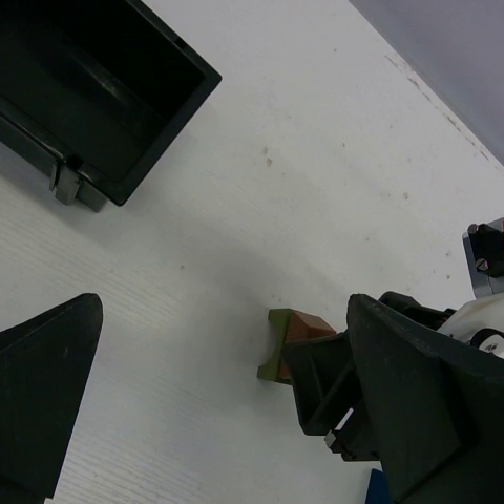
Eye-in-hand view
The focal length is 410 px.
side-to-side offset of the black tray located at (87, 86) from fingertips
Left by 11.0 cm.

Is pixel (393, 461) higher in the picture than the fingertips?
No.

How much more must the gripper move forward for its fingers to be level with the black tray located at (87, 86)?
22.7 cm.

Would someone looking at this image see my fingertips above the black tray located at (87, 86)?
No.

